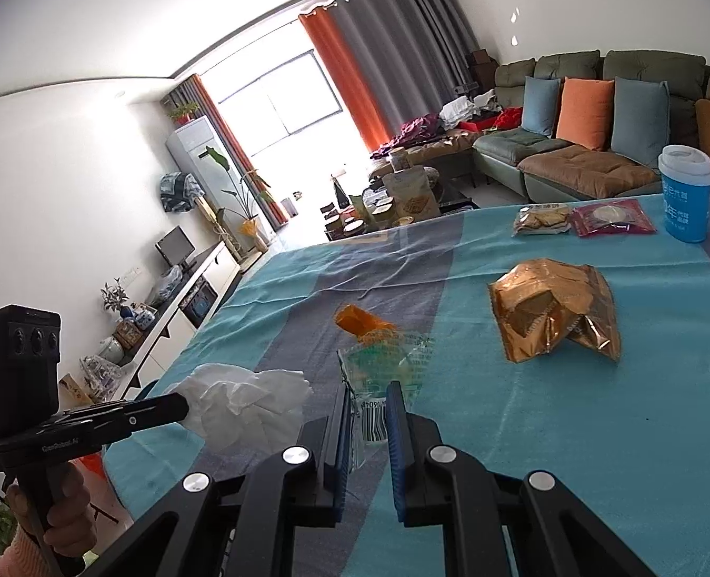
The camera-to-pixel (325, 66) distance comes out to 300 cm.
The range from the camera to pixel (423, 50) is 288 cm.
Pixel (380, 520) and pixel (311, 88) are 433 cm apart.
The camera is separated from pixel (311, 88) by 351 cm.
